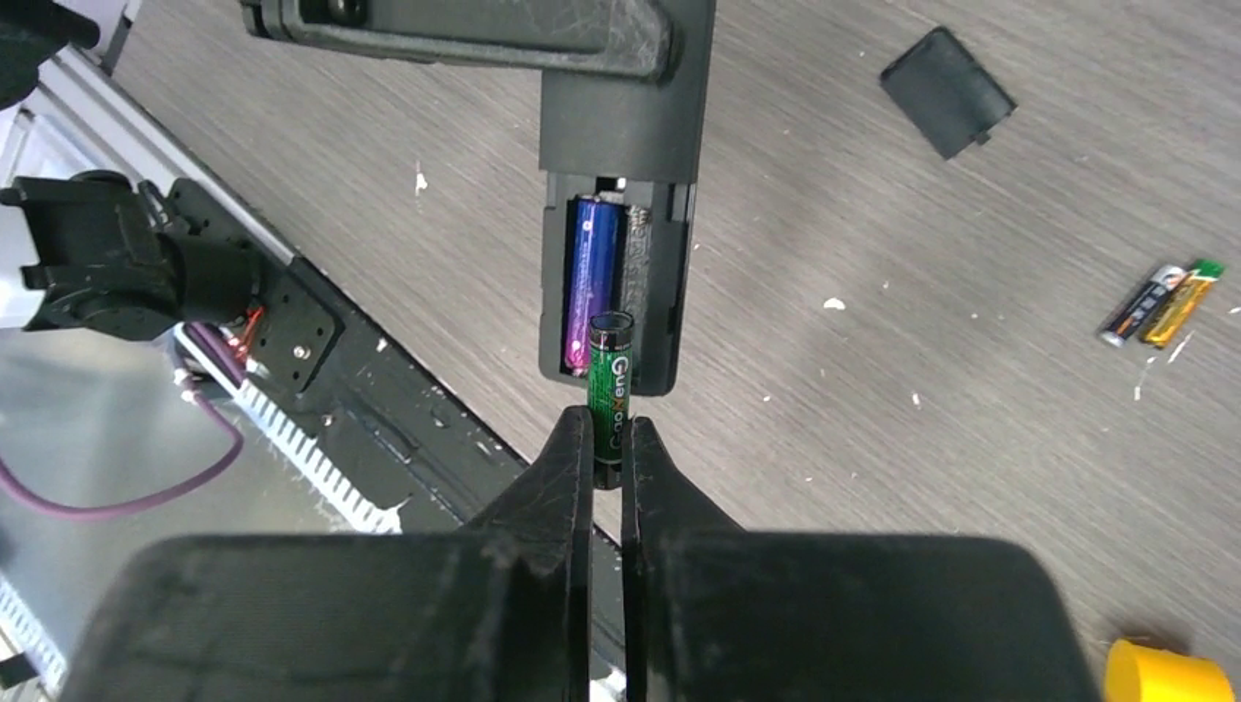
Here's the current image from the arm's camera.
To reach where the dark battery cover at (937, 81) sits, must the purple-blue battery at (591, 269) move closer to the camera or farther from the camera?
Farther.
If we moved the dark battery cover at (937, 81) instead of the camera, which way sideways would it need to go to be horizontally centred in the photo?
Left.
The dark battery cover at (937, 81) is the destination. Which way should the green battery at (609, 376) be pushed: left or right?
Right.
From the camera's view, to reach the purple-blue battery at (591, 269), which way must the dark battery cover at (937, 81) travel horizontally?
Left.
